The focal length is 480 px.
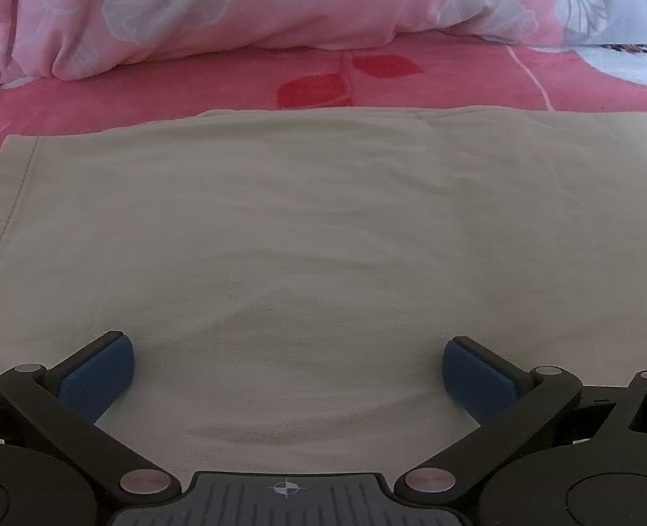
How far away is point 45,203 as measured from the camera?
194 millimetres

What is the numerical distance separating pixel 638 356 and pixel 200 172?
0.648 feet

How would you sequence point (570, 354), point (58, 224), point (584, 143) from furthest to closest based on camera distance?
point (584, 143) → point (58, 224) → point (570, 354)

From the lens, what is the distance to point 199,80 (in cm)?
31.9

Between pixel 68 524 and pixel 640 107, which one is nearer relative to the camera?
pixel 68 524

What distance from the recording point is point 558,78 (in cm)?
31.3

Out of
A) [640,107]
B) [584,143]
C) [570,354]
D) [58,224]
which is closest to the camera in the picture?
[570,354]

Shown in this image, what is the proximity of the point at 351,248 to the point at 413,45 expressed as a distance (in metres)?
0.23

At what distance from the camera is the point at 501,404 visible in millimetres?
105

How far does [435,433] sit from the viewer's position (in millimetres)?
137

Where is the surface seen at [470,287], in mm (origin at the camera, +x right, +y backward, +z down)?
(54, -170, 9)

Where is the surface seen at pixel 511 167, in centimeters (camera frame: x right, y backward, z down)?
(8.9, -21.2, -4.4)

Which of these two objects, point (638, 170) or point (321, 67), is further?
point (321, 67)

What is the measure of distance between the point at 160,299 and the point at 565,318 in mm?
147

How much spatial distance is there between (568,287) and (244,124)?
16.8 centimetres

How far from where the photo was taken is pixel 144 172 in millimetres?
210

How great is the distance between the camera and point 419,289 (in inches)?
6.71

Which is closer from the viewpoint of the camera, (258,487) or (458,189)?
(258,487)

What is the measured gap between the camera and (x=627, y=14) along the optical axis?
0.29 meters

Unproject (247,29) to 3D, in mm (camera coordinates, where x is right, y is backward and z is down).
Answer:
(-51, -304, -162)

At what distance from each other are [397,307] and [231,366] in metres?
0.06

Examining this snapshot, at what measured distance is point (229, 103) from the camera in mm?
298

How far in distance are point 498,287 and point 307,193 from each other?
8.7 centimetres
